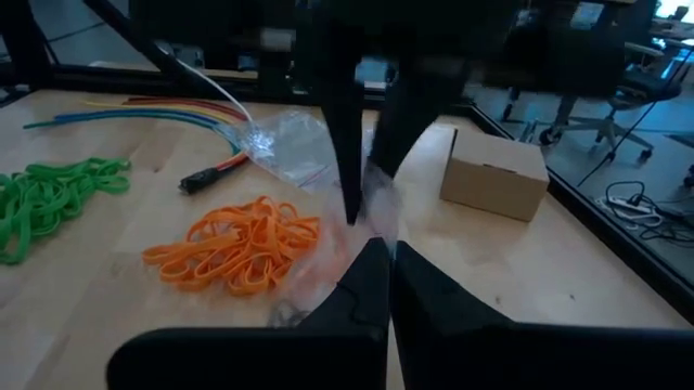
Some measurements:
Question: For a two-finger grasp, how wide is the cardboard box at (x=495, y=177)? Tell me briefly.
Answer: Width-wise, the cardboard box at (x=495, y=177) comes in at 4.0 inches.

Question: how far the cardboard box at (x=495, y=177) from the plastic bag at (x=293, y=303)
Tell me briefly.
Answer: Straight-line distance, the cardboard box at (x=495, y=177) to the plastic bag at (x=293, y=303): 9.9 inches.

